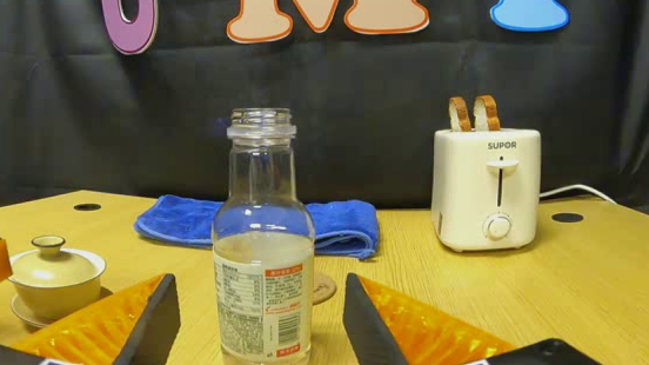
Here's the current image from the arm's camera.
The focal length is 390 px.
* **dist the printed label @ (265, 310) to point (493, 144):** 332 millimetres
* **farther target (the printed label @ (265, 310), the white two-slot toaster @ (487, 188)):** the white two-slot toaster
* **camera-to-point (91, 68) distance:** 710 millimetres
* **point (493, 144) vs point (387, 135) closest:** point (493, 144)
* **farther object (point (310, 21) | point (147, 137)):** point (147, 137)
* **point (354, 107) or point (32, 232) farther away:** point (354, 107)
